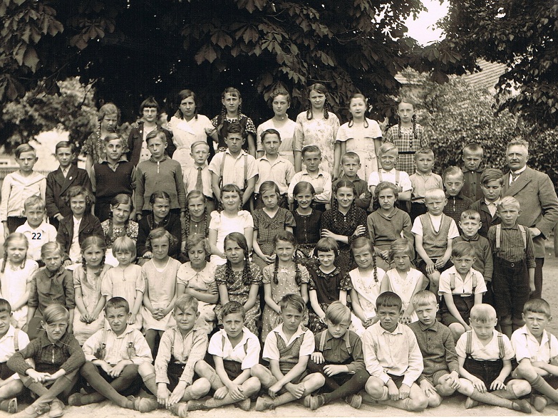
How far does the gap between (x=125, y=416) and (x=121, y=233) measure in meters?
2.09

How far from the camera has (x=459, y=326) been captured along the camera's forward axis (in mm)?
5683

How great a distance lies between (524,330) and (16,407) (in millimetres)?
4059

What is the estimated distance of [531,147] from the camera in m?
14.7

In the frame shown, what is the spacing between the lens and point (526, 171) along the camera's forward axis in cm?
663

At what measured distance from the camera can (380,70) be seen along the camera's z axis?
936cm

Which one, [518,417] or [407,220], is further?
[407,220]

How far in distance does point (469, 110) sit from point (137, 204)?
11.3 m

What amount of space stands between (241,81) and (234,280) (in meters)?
4.15

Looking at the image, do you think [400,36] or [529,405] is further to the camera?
[400,36]

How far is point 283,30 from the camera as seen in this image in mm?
8258

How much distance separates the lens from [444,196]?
6.34 metres

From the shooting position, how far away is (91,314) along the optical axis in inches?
232

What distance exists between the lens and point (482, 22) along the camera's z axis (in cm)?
1034

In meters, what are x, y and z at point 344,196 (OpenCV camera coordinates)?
(0.64, -0.13, 6.40)

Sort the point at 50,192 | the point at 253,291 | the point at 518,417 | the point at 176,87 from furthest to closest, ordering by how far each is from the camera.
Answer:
the point at 176,87 > the point at 50,192 > the point at 253,291 > the point at 518,417

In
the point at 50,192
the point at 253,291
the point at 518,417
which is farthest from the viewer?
the point at 50,192

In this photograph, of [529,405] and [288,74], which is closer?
[529,405]

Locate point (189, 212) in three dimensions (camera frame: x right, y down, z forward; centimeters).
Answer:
(-91, 4, 670)

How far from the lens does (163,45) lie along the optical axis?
9.60 meters

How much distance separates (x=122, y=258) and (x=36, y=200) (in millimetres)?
1170

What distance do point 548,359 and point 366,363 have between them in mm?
1465

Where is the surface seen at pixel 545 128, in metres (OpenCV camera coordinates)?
(4.16, -1.26, 10.22)
